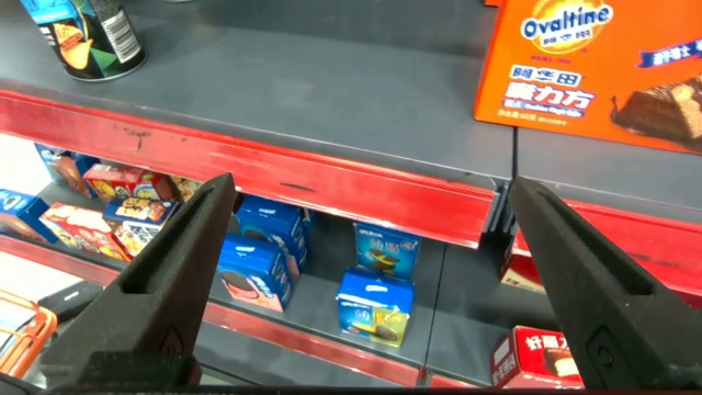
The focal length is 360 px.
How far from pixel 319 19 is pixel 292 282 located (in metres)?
0.395

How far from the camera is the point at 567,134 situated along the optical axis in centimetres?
23.7

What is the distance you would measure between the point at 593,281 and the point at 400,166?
15.8 cm

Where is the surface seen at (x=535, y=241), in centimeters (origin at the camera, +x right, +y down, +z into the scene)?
(5.5, 1.3, 10.6)

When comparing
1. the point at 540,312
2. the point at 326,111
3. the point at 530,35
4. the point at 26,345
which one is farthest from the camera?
the point at 26,345

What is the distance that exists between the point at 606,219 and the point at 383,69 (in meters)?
0.192

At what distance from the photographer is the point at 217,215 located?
0.106 metres

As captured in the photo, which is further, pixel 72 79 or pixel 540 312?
pixel 540 312

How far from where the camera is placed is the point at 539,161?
0.223m

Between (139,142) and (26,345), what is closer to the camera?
(139,142)

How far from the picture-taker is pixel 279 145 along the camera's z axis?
0.251m

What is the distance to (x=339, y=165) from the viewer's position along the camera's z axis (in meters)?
0.236

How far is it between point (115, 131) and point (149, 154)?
0.098 ft

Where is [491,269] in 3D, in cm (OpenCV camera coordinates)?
(24.7, 12.5, 62.1)

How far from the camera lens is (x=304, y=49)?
0.326 metres

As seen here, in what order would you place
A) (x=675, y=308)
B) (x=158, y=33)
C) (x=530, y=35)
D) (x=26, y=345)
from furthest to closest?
1. (x=26, y=345)
2. (x=158, y=33)
3. (x=530, y=35)
4. (x=675, y=308)

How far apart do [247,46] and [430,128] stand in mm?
193

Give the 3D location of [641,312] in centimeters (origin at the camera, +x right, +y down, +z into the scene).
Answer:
(5.8, 2.3, 7.1)

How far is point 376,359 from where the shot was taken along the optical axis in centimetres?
55.3

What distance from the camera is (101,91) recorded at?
0.288m

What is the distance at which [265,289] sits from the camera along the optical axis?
1.725ft

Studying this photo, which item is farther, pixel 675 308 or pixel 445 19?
pixel 445 19

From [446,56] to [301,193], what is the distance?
17.6 centimetres
